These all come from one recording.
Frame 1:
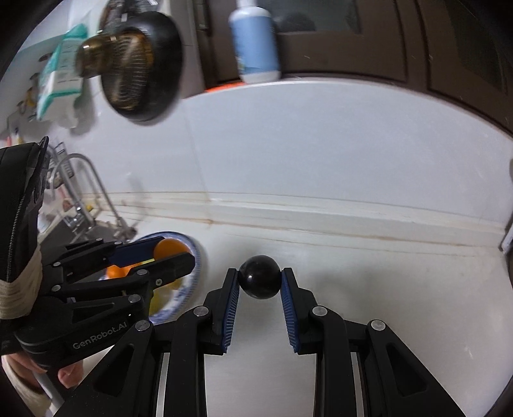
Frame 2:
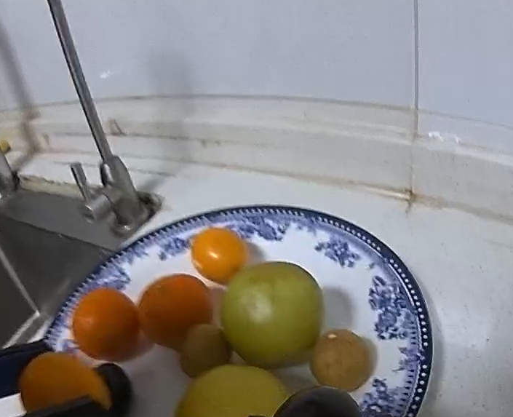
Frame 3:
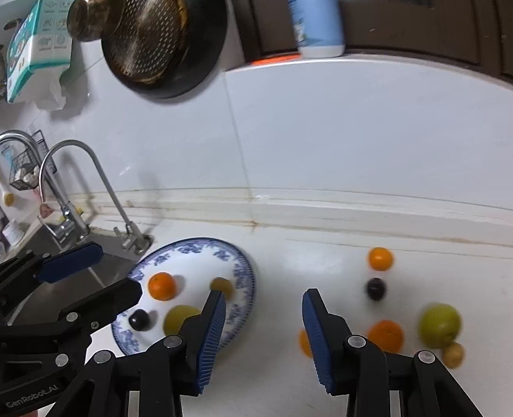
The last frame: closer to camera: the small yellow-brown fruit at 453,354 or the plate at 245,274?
the small yellow-brown fruit
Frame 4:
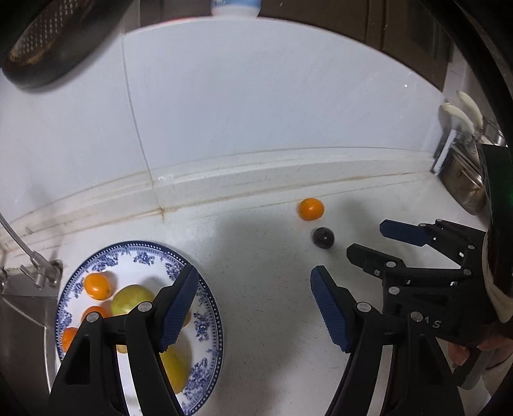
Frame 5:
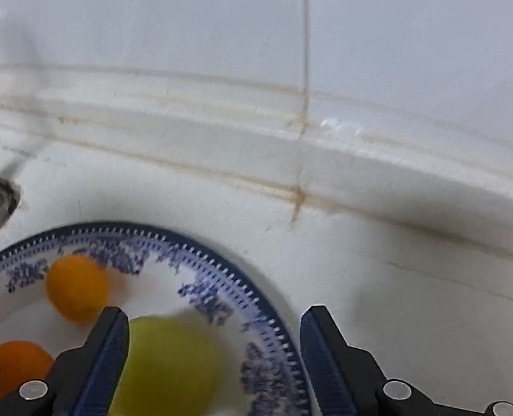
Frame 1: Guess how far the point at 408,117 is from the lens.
18.3 cm
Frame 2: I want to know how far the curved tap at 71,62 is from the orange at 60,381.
24.6 cm
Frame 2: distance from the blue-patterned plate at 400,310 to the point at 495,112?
14.8 cm
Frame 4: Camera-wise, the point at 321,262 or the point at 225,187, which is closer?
the point at 321,262
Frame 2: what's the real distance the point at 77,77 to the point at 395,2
22.4 cm
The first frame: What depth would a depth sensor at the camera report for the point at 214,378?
16.7 cm
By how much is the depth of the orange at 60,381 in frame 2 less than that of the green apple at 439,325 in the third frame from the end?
2.8 cm
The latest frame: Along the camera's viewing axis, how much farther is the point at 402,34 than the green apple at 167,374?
2.1 cm
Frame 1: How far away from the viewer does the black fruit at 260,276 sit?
10.9 cm
